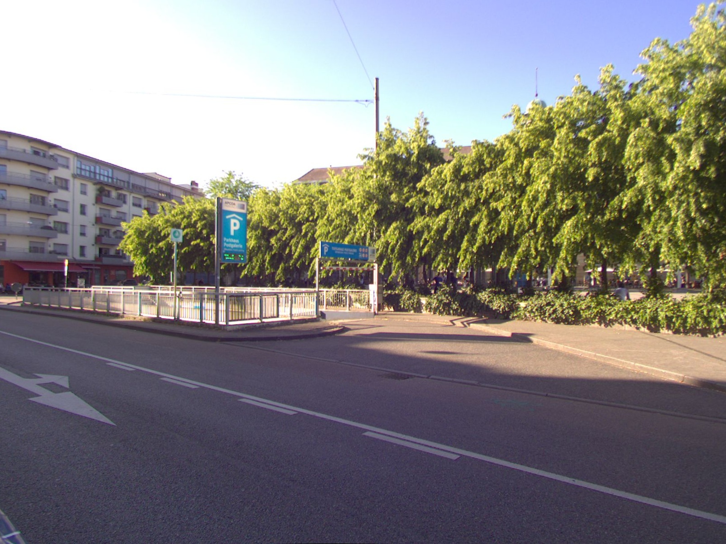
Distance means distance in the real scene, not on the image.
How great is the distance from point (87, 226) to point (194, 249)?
3834cm

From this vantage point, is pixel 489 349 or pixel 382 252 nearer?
pixel 489 349

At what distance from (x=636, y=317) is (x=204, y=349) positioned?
38.1ft

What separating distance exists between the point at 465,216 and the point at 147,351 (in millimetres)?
11897

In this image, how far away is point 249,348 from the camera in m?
10.9

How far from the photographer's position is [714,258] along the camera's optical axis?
37.9ft

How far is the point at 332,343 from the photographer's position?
38.5 feet

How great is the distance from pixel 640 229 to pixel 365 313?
10467 mm

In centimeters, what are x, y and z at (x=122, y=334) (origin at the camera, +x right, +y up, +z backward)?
(-728, -186, -1327)

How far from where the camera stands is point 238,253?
47.4 ft

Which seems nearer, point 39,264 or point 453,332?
point 453,332

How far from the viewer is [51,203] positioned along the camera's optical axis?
2161 inches

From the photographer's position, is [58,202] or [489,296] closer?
[489,296]

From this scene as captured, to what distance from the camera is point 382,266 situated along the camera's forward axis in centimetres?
2097

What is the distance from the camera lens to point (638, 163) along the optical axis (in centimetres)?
1218

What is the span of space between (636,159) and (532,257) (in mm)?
4417

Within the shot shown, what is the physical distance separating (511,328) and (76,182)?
63.8m

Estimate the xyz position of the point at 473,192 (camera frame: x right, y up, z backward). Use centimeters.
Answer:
(396, 279, -1658)

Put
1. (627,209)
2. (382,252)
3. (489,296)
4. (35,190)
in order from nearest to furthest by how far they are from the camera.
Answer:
(627,209) < (489,296) < (382,252) < (35,190)

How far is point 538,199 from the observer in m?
14.6

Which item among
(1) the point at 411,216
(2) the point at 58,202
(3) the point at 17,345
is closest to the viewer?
(3) the point at 17,345

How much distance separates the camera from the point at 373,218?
20.1 meters

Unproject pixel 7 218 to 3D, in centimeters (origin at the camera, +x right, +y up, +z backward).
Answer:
(-4126, 604, -4989)
